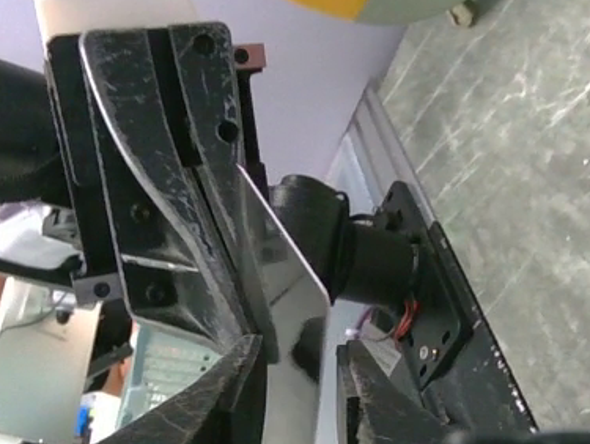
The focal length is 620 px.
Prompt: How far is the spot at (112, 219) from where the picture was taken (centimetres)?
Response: approx. 21.9 cm

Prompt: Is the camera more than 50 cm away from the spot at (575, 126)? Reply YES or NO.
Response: NO

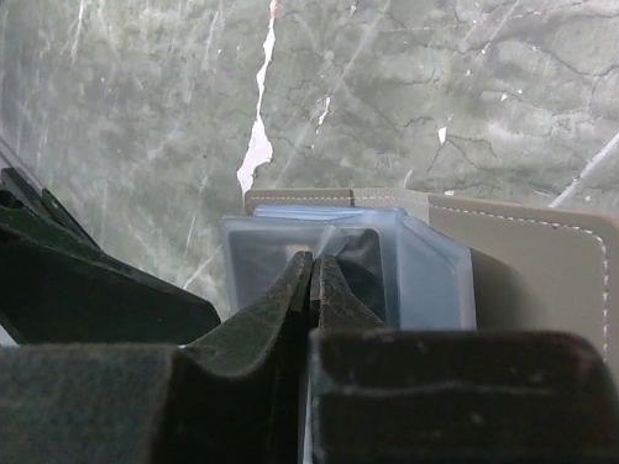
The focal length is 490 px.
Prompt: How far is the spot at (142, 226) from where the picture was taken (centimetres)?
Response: approx. 29.4 cm

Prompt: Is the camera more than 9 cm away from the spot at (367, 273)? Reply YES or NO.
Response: YES

